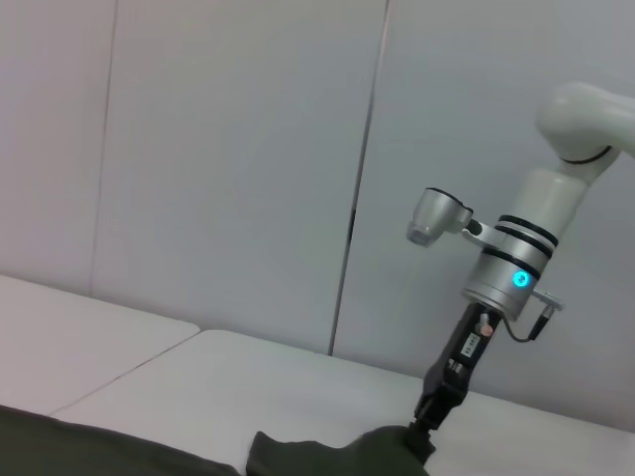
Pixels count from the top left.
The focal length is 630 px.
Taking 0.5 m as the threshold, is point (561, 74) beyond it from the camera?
Yes.

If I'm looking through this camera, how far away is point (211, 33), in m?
0.855

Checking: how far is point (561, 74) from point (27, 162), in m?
0.757

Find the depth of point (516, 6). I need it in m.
0.754

